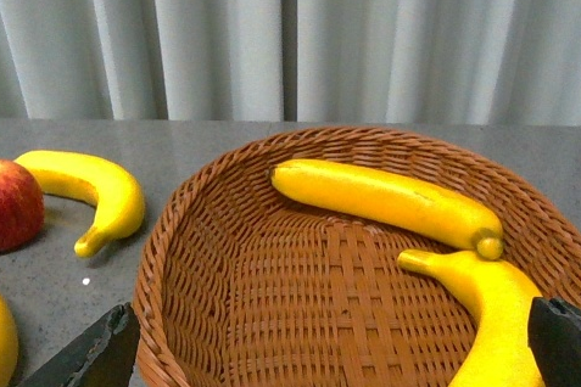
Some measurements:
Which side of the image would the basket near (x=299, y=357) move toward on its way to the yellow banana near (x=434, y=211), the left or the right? right
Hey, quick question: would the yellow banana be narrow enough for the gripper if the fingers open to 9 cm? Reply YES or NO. YES
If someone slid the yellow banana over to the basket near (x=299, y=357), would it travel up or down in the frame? down
